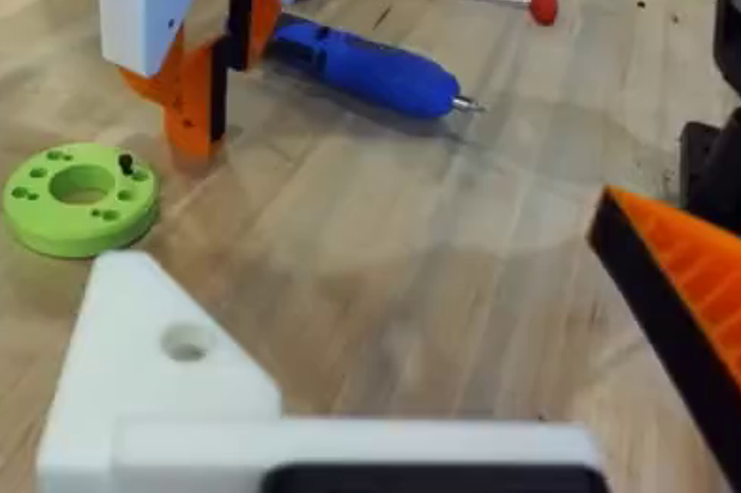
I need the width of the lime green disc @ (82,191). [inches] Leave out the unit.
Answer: 3.4
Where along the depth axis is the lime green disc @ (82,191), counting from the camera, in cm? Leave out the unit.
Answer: 43.1
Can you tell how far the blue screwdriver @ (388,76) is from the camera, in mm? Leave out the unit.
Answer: 517
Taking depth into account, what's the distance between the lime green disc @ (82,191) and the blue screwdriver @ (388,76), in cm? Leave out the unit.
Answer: 23.9
